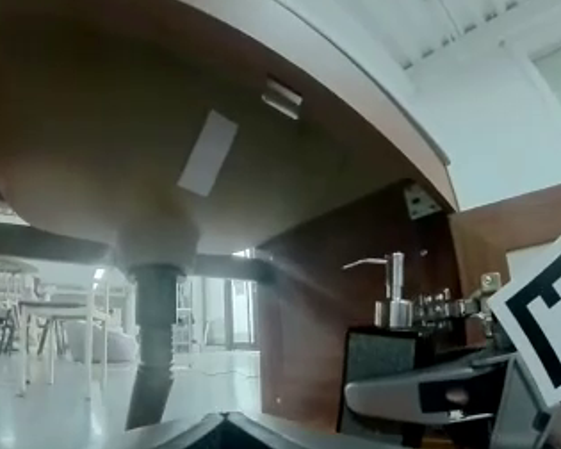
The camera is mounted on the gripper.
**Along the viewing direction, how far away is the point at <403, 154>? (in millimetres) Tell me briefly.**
The depth is 207 millimetres.

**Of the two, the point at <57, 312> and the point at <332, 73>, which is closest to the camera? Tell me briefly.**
The point at <332, 73>, by the look of it.

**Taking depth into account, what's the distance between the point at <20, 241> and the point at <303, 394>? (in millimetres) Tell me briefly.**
roughly 515 millimetres

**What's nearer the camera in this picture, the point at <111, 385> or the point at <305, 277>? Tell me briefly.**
That's the point at <305, 277>.

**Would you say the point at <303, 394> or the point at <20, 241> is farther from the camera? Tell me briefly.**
The point at <303, 394> is the farther one.

